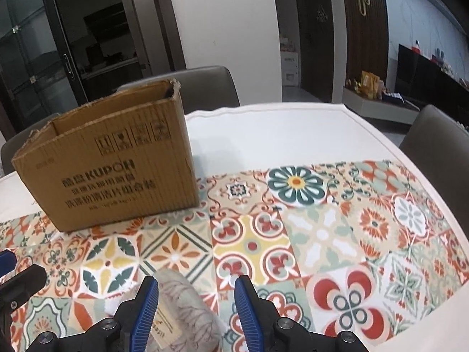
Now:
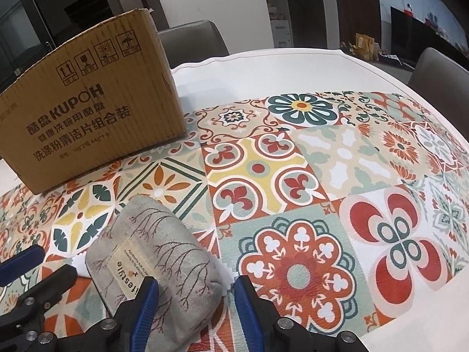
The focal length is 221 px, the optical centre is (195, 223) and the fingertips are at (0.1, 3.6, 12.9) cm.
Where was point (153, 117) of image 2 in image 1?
[174, 190]
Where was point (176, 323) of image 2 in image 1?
out of view
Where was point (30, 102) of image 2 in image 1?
[67, 161]
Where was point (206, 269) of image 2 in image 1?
[211, 326]
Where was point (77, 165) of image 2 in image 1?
[102, 216]
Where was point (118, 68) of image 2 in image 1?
[150, 150]
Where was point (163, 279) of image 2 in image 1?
[181, 328]
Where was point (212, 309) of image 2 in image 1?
[212, 349]
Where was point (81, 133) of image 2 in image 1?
[111, 194]
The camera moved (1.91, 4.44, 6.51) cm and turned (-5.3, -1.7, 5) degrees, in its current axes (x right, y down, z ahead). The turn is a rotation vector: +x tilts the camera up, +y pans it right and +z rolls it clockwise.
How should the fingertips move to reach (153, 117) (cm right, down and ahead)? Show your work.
Match in image 1: (174, 190)
Lens distortion: too large to triangulate
Depth by eye ≈ 20.3 cm
Right of the camera ≈ -4.3 cm
Down from the camera ≈ -10.8 cm
From the fingertips = (right, down, depth) − fingertips = (-4.3, -10.8, 20.3) − (0.1, 3.6, 12.9) = (-4.4, -14.4, 7.4) cm
Between the fingers? no
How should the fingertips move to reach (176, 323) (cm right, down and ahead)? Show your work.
Match in image 1: out of view, so can't triangulate
Depth by eye ≈ 11.0 cm
Right of the camera ≈ -1.1 cm
Down from the camera ≈ 5.4 cm
From the fingertips = (right, down, depth) − fingertips = (-1.1, 5.4, 11.0) − (0.1, 3.6, 12.9) = (-1.2, 1.8, -1.9) cm
Between the fingers? maybe
